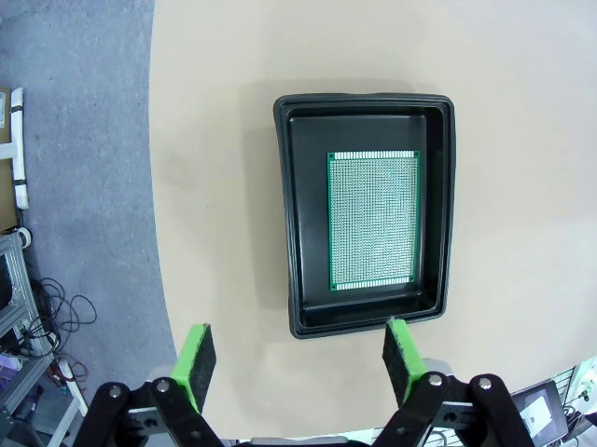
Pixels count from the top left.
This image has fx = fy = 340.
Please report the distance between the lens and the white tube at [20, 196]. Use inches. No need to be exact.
39 inches, roughly.
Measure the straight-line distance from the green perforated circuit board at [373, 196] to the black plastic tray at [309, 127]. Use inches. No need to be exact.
The distance is about 3 inches.
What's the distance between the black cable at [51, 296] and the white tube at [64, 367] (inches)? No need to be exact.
Close to 15 inches.
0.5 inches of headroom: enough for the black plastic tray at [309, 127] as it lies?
nope
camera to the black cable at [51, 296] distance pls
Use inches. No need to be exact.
That's 45 inches.
